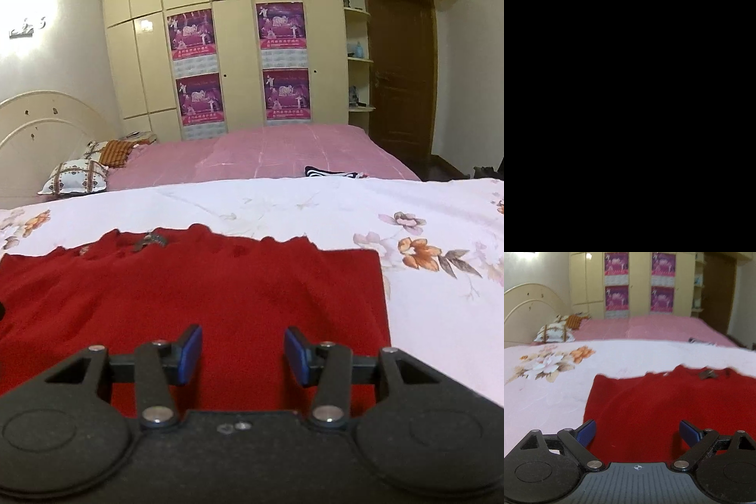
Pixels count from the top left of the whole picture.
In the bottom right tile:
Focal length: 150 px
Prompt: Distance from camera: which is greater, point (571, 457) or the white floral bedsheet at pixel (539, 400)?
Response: That's the white floral bedsheet at pixel (539, 400).

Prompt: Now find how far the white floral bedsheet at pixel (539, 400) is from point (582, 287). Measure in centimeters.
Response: That's roughly 248.4 cm.

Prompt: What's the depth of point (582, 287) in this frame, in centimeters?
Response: It's roughly 204.6 cm from the lens.

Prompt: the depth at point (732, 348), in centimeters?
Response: 40.4 cm from the camera.

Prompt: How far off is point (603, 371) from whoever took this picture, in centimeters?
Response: 29.5 cm, roughly.

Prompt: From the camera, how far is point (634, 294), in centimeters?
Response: It's about 214.1 cm away.

